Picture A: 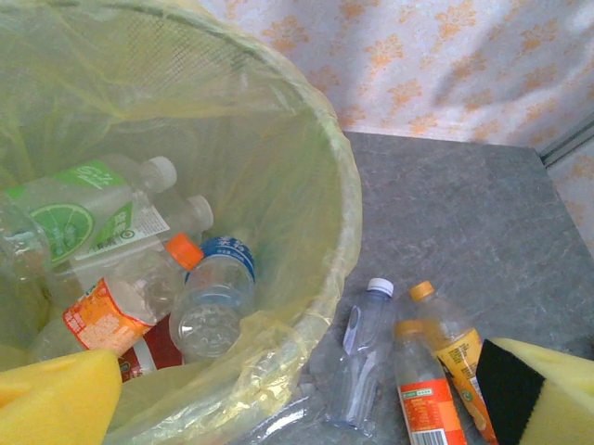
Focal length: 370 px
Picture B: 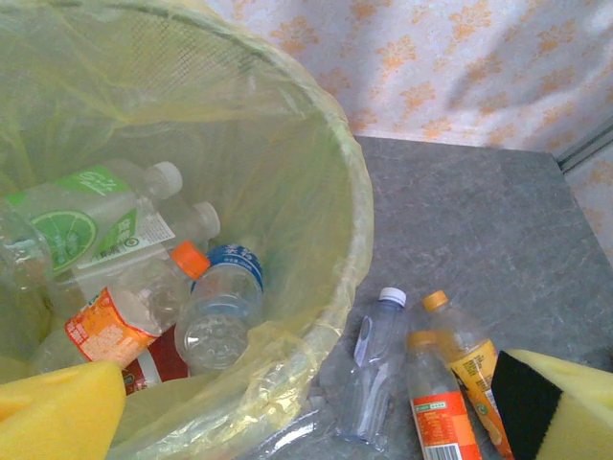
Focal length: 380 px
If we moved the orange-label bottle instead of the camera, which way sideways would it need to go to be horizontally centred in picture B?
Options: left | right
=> left
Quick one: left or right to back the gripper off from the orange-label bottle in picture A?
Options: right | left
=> left
